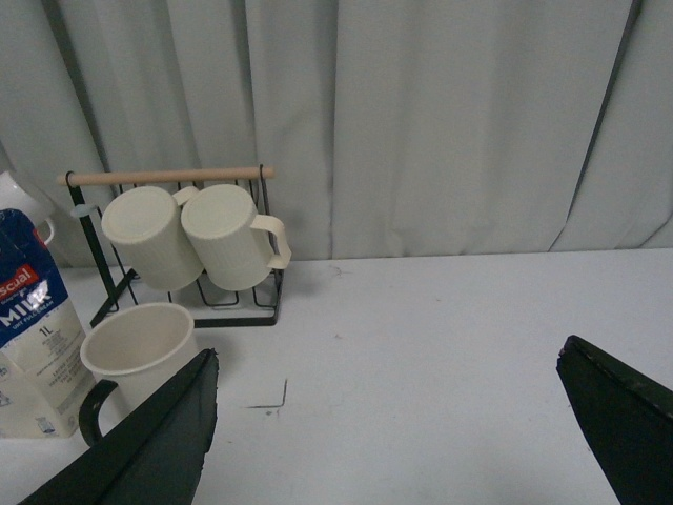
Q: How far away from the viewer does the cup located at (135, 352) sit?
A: Estimated at 41.6 cm.
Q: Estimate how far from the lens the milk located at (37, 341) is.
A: The milk located at (37, 341) sits about 34.2 cm away.
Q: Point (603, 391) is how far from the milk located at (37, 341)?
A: My estimate is 39.8 cm.
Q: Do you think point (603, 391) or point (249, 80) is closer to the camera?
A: Point (603, 391) is the nearer one.
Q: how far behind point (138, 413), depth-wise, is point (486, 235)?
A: 54.4 cm behind.
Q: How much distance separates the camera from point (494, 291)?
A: Somewhere near 56.5 cm.
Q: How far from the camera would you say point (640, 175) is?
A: Point (640, 175) sits about 54.9 cm away.
